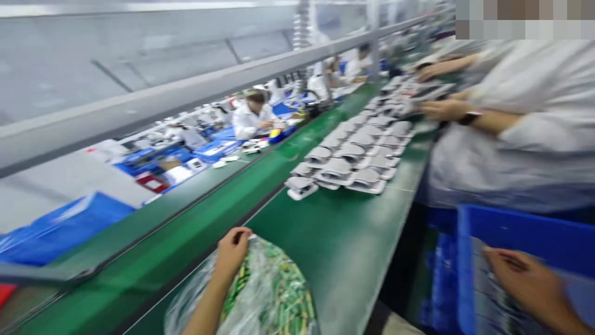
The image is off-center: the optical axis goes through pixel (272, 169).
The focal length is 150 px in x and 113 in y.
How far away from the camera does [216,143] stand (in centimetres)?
202.8

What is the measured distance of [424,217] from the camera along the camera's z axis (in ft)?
2.652

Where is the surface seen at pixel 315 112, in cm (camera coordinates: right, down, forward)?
(38.7, -68.0, 131.4)

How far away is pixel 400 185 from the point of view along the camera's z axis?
40.9 cm

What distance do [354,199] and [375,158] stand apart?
18.0 cm

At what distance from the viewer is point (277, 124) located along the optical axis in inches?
42.34

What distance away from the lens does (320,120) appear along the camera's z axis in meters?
1.327

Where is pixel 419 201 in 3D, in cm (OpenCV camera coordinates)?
(73.9, 20.9, 73.7)

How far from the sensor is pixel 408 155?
19.37 inches

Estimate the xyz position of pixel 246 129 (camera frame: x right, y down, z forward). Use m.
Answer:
(-0.248, -0.500, 1.366)

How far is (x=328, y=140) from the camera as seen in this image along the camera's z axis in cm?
53.1

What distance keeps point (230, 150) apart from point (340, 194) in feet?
3.884

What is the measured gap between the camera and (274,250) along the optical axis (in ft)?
1.192

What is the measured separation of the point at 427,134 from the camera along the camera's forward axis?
596 mm
